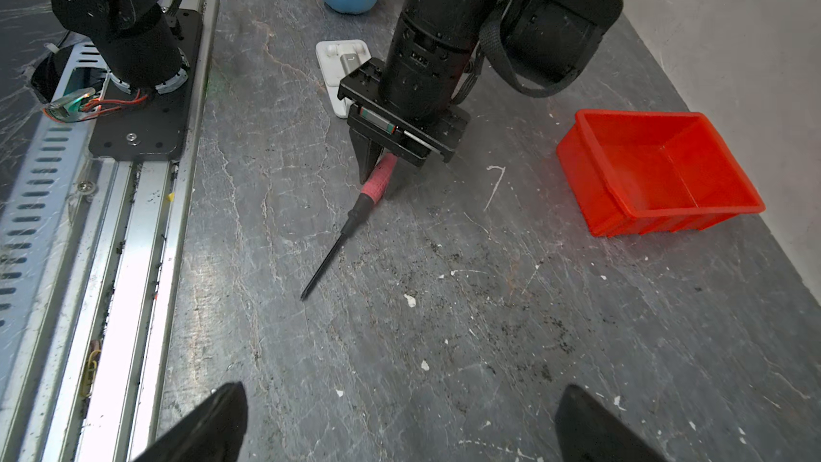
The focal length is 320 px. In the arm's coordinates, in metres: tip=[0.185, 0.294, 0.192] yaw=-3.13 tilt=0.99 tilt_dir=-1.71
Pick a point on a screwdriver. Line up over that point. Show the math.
Screwdriver: at (342, 229)
Spot straight below the gripper: (348, 400)
Error right in the image ≈ -0.016 m
Error up in the image ≈ 0.135 m
Image right, in the arm's axes = (cos(yaw), sin(yaw)) = (cos(-3.13), sin(-3.13)) = (-1.000, -0.012)
Image up, in the arm's axes = (-sin(yaw), cos(yaw)) = (0.012, -1.000)
Move = error right × image right + error up × image up = -0.016 × (-1.000, -0.012) + 0.135 × (0.012, -1.000) = (0.018, -0.135) m
Goal = tip + move = (0.185, 0.294) + (0.018, -0.135) = (0.203, 0.159) m
Length of the move = √(0.018² + (-0.135)²) = 0.136 m
Lined up already (within 0.02 m)? 0.136 ≥ 0.02, so no
